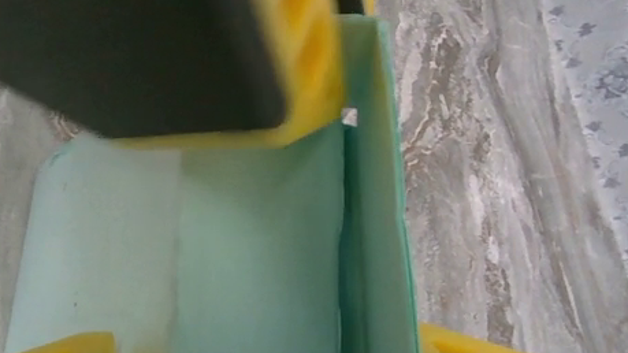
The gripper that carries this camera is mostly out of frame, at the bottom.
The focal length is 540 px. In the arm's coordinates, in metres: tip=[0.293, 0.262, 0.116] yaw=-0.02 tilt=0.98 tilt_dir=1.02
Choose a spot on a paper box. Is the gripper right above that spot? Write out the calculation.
Paper box: pixel (256, 288)
Where the gripper would land: (250, 352)
Error right in the picture ~ -0.002 m
Error up in the picture ~ 0.010 m
Picture right, in the arm's axes = (cos(yaw), sin(yaw)) = (cos(-0.02), sin(-0.02)) = (1.000, -0.020)
Picture up, in the arm's axes = (-sin(yaw), cos(yaw)) = (0.020, 1.000)
Move = error right * picture right + error up * picture up = -0.002 * (1.000, -0.020) + 0.010 * (0.020, 1.000) = (-0.002, 0.010) m
Target = tip + move = (0.293, 0.262) + (-0.002, 0.010) = (0.291, 0.272) m
Length of the move = sqrt((-0.002)**2 + 0.010**2) = 0.010 m
Lined up (within 0.02 m)? 0.010 < 0.02, so yes
